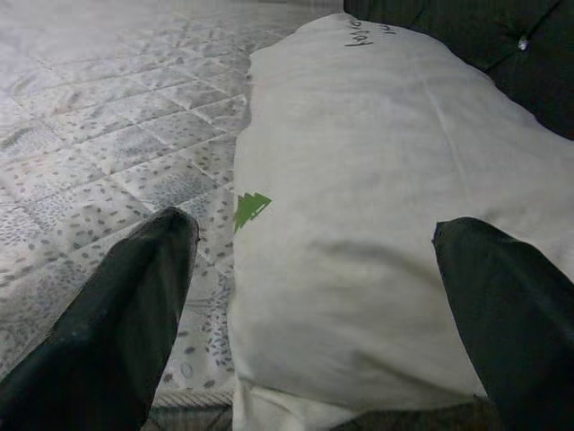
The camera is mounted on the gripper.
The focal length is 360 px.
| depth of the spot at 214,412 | 27 cm. |
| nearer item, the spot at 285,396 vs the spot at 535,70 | The spot at 285,396. |
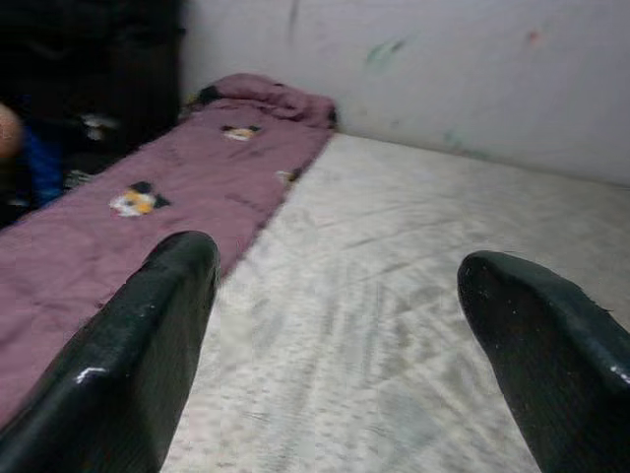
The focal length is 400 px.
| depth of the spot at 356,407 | 51 cm. |
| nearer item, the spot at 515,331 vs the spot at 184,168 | The spot at 515,331. |
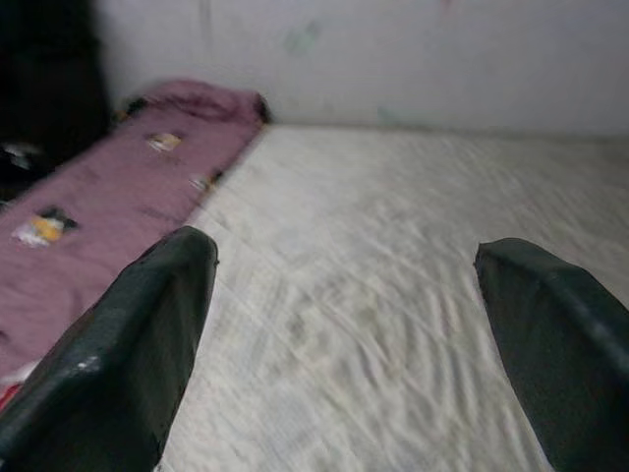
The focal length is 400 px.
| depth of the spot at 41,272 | 70 cm. |
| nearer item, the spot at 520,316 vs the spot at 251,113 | The spot at 520,316. |
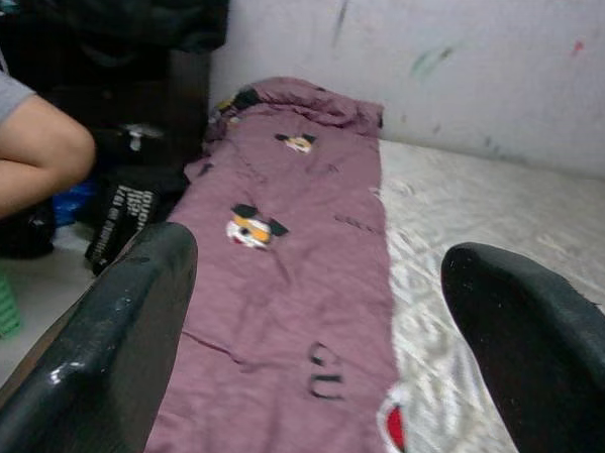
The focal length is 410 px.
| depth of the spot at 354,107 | 131 cm. |
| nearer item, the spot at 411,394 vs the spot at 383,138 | The spot at 411,394. |
